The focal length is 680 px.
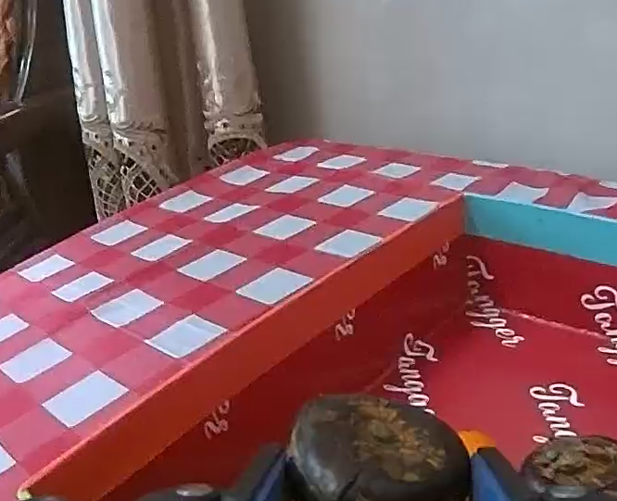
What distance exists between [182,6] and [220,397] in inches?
21.13

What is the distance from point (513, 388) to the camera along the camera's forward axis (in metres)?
0.270

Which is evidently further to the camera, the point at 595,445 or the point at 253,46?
the point at 253,46

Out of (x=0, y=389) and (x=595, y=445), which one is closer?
(x=595, y=445)

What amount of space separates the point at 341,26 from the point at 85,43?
26.0cm

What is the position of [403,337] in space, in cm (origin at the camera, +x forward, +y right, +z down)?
(29.8, 4.1, 3.8)

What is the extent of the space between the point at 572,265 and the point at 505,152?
0.288 m

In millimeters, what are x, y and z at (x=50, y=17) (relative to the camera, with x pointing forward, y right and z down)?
(757, -313, -281)

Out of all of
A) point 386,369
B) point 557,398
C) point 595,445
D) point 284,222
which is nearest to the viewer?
point 595,445

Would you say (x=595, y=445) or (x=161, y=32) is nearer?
(x=595, y=445)

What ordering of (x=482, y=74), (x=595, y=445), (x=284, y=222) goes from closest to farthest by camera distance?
(x=595, y=445) → (x=284, y=222) → (x=482, y=74)

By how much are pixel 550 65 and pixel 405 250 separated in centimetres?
30.1

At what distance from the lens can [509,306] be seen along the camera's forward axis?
32.2 cm

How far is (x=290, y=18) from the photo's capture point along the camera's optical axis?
678 millimetres

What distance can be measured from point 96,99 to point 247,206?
0.277 metres

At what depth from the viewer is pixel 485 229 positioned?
317mm

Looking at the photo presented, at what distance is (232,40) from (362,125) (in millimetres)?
156

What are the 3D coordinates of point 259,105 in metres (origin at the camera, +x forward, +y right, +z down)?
(0.699, -0.051, -0.149)

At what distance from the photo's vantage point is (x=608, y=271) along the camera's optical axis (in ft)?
0.922

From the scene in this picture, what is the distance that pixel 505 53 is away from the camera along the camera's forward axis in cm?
53.2

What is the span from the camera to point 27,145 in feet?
2.473

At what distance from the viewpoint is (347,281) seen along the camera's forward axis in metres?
0.265

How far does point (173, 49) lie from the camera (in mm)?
670
